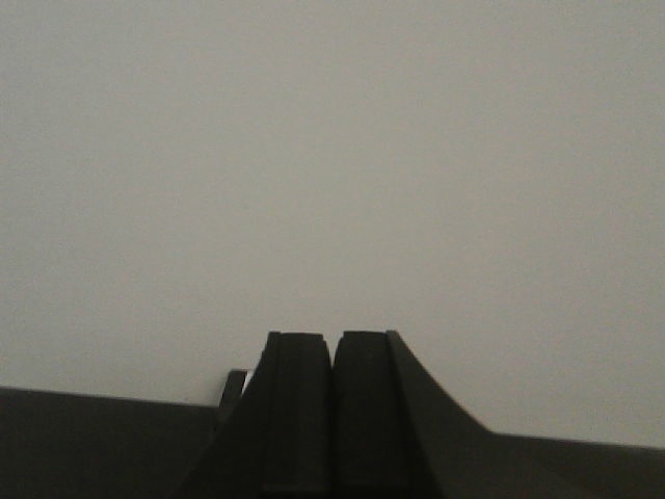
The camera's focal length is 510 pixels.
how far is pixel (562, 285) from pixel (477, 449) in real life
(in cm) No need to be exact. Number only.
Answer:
78
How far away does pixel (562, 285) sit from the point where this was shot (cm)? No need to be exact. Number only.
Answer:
78
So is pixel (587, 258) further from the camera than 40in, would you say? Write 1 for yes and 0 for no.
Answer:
0
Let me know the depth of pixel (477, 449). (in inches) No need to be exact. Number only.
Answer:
3
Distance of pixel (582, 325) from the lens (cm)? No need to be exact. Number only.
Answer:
79
